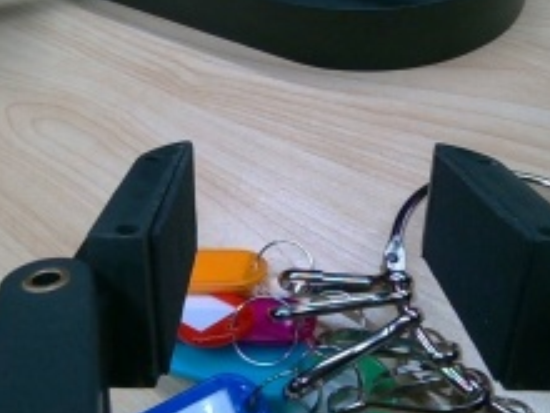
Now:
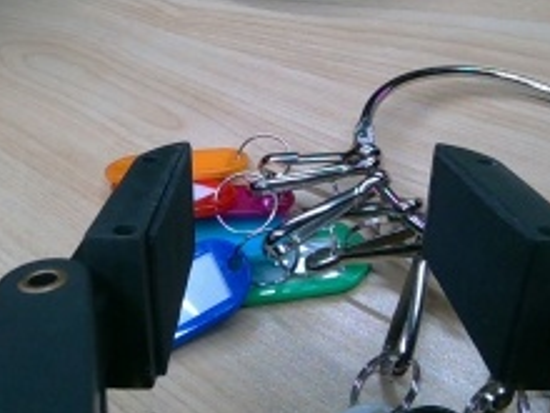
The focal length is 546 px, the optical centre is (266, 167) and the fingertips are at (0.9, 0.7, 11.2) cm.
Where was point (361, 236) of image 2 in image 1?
[391, 382]
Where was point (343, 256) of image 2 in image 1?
[370, 403]
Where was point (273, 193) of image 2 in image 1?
[295, 317]
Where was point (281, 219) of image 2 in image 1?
[302, 351]
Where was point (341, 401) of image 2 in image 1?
out of view
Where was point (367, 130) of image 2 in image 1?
[398, 253]
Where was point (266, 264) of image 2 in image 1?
[285, 405]
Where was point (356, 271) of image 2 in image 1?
out of view
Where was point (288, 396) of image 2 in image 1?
out of view
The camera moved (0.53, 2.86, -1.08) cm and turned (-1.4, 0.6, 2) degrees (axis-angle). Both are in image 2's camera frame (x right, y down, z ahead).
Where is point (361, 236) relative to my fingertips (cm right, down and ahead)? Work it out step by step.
Same point in image 1: (391, 382)
Lens distortion: small
Corrected for the turn = (391, 382) rotated by (1.4, -0.6, -2) degrees = (391, 362)
Disparity in y = 362 - 236 = 126 px
Pixels from centre = 362 - 167 = 195 px
Depth = (focal length * move down - pixels from centre * move ahead) / disparity = (546 * 2.86 - 195 * (-1.08)) / 126 = (1561.56 - (-210.6)) / 126 = 1772.16 / 126 = 14.1 cm
Right of the camera = (x - centre x) * depth / focal length = (361 - 266) * 14.1 / 546 = 2.5 cm
Down from the camera = (y - centre y) * depth / focal length = (236 - 167) * 14.1 / 546 = 1.8 cm
Offset = (right, down, depth) - fingertips = (2.5, 1.8, 14.1) - (0.9, 0.7, 11.2) = (1.6, 1.1, 2.9) cm
Between the fingers? no
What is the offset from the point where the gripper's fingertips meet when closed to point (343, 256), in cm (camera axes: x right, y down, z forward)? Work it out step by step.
Same point in image 1: (370, 403)
Lens distortion: small
Corrected for the turn = (370, 403) rotated by (1.4, -0.6, -2) degrees = (371, 383)
Disparity in y = 383 - 256 = 127 px
Pixels from centre = 383 - 167 = 216 px
Depth = (focal length * move down - pixels from centre * move ahead) / disparity = (546 * 2.86 - 216 * (-1.08)) / 127 = (1561.56 - (-233.28)) / 127 = 1794.84 / 127 = 14.1 cm
Right of the camera = (x - centre x) * depth / focal length = (343 - 266) * 14.1 / 546 = 2.0 cm
Down from the camera = (y - centre y) * depth / focal length = (256 - 167) * 14.1 / 546 = 2.3 cm
Offset = (right, down, depth) - fingertips = (2.0, 2.3, 14.1) - (0.9, 0.7, 11.2) = (1.1, 1.6, 2.9) cm
Between the fingers? no
